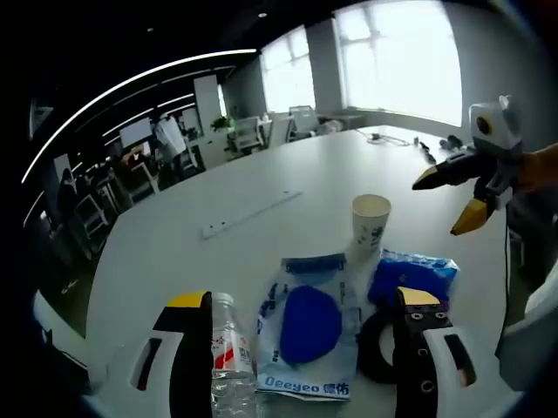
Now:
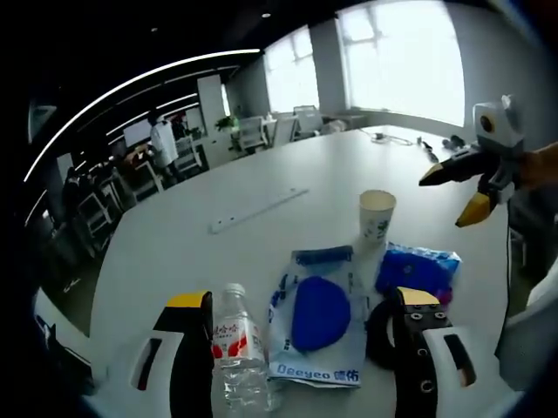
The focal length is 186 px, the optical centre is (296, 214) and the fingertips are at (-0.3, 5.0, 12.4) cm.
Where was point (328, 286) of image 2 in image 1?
[319, 296]
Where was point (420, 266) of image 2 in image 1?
[416, 274]
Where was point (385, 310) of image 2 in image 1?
[378, 322]
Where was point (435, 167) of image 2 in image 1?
[429, 170]
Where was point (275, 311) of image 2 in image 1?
[263, 321]
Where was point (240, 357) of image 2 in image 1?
[225, 370]
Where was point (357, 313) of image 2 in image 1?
[349, 325]
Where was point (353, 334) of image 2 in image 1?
[344, 347]
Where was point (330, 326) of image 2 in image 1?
[320, 337]
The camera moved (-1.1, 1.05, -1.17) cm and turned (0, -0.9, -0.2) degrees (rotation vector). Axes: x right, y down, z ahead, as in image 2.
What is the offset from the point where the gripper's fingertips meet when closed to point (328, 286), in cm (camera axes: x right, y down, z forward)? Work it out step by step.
In image 1: (319, 296)
Lens distortion: too large to triangulate
Depth: about 24.9 cm
Right of the camera: about 4.5 cm
Down from the camera: about 10.3 cm
Offset = (right, down, depth) - fingertips = (4.5, 10.3, 24.9) - (-0.3, 5.0, 12.4) = (4.8, 5.3, 12.5) cm
Would the fingertips close on that exact spot? no
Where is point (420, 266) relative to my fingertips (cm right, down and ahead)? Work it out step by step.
In image 1: (416, 274)
Lens distortion: too large to triangulate
Depth: about 22.5 cm
Right of the camera: about 18.6 cm
Down from the camera: about 7.8 cm
Offset = (right, down, depth) - fingertips = (18.6, 7.8, 22.5) - (-0.3, 5.0, 12.4) = (18.9, 2.8, 10.1) cm
Would the fingertips close on that exact spot? no
